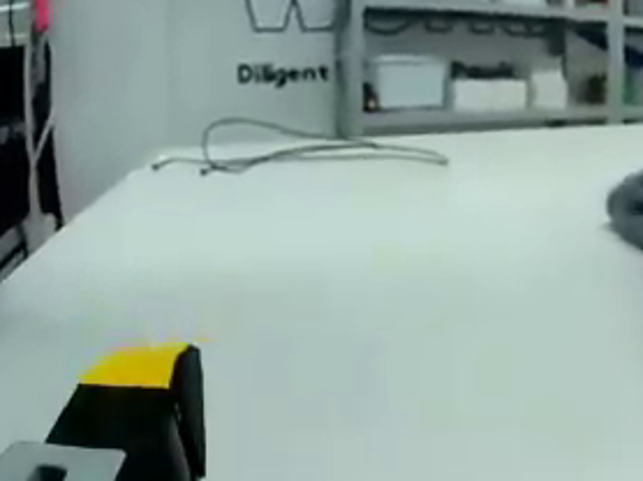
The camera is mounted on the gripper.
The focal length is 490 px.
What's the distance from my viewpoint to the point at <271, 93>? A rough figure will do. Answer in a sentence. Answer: From the lens, the point at <271, 93> is about 2.74 m away.
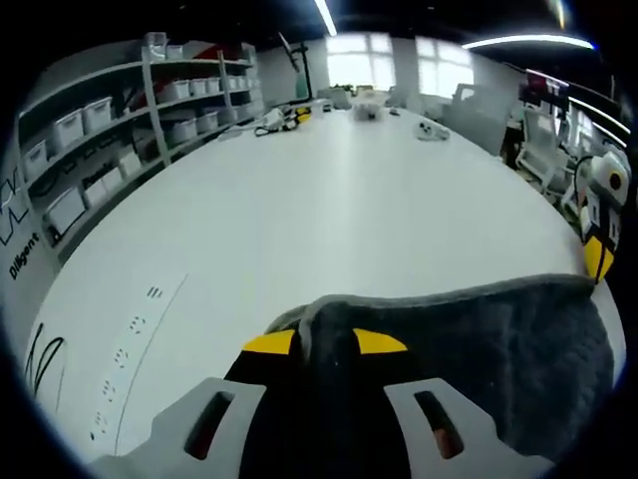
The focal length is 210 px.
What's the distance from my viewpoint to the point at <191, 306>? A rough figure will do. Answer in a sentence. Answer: From the lens, the point at <191, 306> is about 0.16 m away.
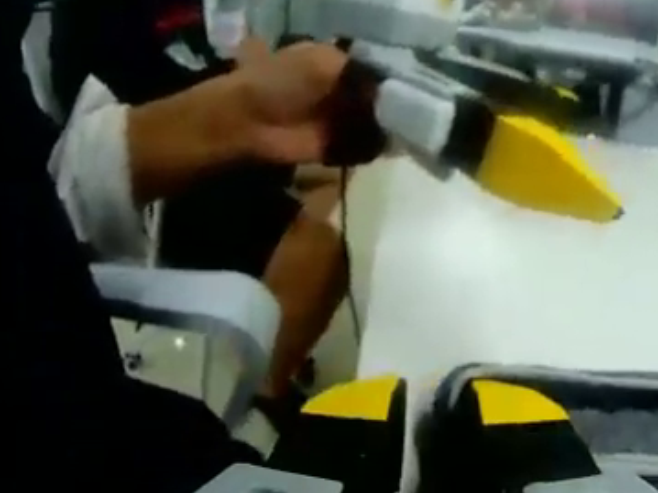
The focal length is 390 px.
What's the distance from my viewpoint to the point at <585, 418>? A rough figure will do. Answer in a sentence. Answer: From the lens, the point at <585, 418> is about 0.10 m away.
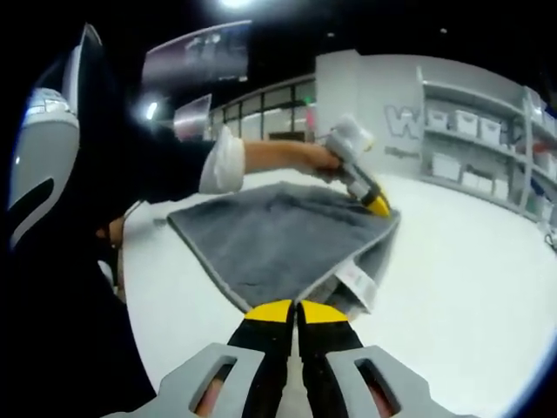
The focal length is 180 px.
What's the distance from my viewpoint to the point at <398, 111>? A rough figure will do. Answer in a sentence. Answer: From the lens, the point at <398, 111> is about 2.22 m away.
